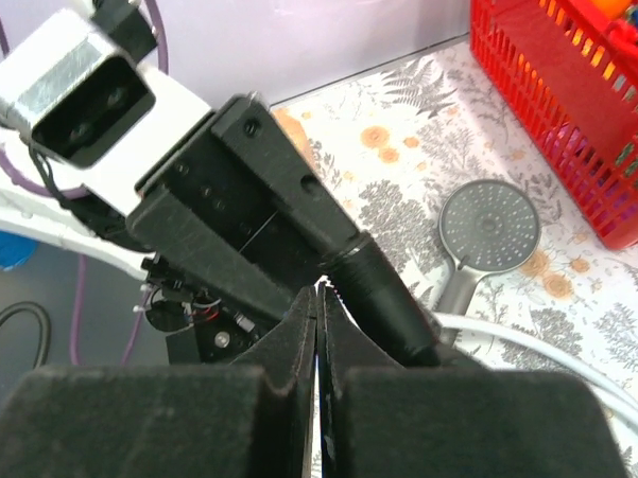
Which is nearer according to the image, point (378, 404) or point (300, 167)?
point (378, 404)

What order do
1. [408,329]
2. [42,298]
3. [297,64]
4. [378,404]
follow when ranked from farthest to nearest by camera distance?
[297,64]
[42,298]
[408,329]
[378,404]

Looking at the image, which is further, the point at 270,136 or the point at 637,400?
the point at 637,400

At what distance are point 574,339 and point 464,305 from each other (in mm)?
125

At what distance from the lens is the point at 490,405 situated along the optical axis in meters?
0.032

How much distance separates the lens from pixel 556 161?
1.725 ft

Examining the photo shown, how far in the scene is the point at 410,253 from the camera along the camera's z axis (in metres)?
0.541

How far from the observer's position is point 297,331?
10.0cm

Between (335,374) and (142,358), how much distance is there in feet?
1.798

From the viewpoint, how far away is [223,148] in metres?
0.174

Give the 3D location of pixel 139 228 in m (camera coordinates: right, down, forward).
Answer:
(-0.067, -0.004, 0.156)

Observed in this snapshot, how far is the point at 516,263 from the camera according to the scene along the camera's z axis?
1.594 feet

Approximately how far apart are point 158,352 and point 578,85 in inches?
22.86

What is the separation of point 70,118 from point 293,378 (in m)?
0.121

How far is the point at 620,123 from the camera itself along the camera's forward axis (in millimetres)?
381

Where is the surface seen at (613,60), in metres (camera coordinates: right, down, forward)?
(0.247, -0.150, 0.345)

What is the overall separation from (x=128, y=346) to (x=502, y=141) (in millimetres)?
587

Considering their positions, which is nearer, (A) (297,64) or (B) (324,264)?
(B) (324,264)

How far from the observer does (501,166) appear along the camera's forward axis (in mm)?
569

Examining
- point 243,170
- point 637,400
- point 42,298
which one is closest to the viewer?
point 243,170

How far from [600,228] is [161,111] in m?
0.500

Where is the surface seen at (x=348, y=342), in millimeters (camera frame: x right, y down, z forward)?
(7, 23, 92)

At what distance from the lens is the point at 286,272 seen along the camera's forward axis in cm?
21.1
